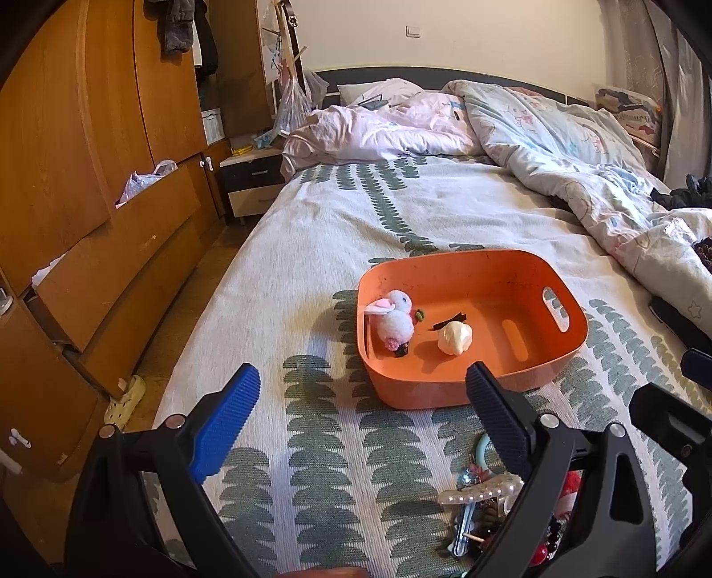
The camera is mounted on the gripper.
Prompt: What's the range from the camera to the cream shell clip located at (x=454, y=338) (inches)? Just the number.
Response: 9.3

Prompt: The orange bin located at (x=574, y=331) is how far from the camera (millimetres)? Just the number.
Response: 188

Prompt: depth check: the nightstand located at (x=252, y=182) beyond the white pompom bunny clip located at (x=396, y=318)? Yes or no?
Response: yes

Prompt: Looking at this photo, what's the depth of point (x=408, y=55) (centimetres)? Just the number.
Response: 117.1

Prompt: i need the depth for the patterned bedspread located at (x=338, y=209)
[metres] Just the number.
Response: 0.528

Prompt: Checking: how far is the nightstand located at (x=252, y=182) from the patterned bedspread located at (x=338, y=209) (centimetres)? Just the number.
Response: 111.2

